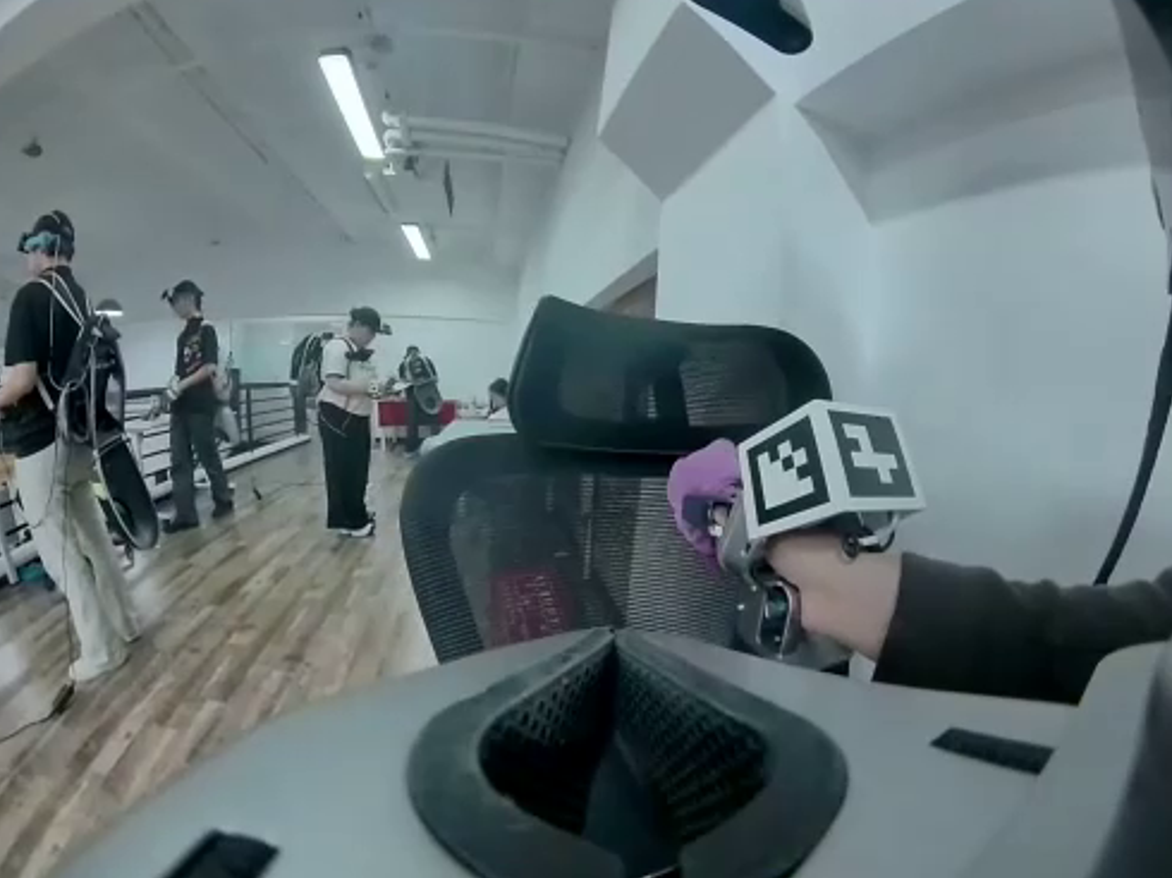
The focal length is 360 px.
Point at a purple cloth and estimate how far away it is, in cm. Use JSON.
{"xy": [702, 482], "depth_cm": 33.3}
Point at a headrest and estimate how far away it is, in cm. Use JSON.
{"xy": [601, 383], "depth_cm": 35.1}
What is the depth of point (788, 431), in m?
0.206
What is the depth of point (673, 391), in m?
0.387
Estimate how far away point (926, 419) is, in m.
0.397
